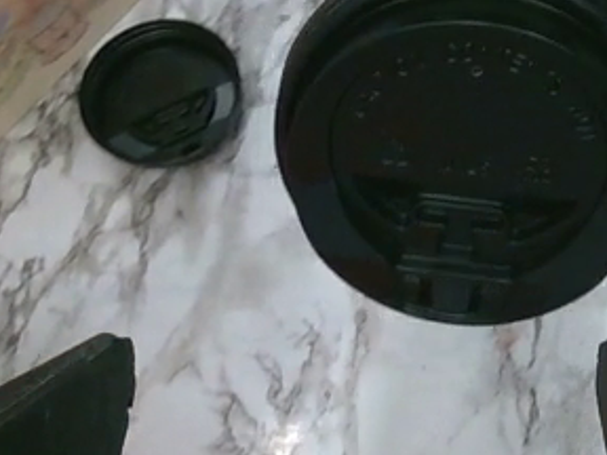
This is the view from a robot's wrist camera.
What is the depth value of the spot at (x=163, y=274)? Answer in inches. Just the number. 18.5
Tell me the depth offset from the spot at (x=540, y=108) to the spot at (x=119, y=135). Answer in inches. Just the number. 12.9
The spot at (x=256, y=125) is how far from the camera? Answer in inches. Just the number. 19.2
